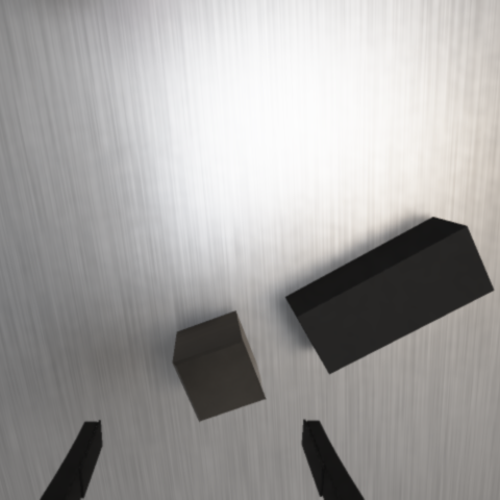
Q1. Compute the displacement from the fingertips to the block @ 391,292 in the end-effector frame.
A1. To get to the block @ 391,292: 9.9 centimetres to the right, 2.9 centimetres up and 6.8 centimetres forward.

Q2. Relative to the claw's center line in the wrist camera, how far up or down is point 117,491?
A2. Shift 12.6 centimetres down to line up.

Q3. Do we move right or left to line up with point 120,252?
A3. Left, as far as I can tell.

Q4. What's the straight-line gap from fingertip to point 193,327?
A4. approx 9.4 centimetres

